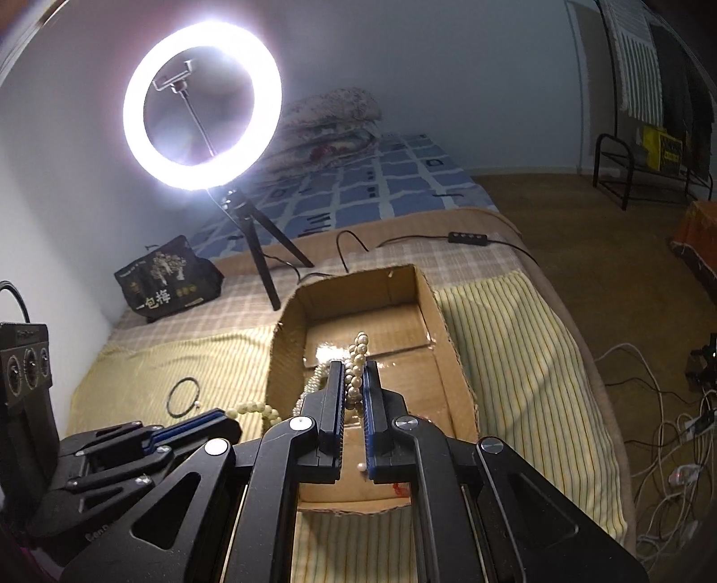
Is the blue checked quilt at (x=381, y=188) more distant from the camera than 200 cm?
no

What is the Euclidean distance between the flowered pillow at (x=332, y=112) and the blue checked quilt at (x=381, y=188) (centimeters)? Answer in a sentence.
Taking depth into account, the flowered pillow at (x=332, y=112) and the blue checked quilt at (x=381, y=188) are 42 cm apart.

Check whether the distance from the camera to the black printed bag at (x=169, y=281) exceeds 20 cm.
yes

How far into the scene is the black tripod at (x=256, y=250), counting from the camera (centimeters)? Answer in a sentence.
The black tripod at (x=256, y=250) is at a depth of 42 cm.

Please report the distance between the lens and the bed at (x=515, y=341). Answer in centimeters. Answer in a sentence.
In this image, the depth of the bed at (x=515, y=341) is roughly 27 cm.

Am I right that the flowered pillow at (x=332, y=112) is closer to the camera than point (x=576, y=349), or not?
no

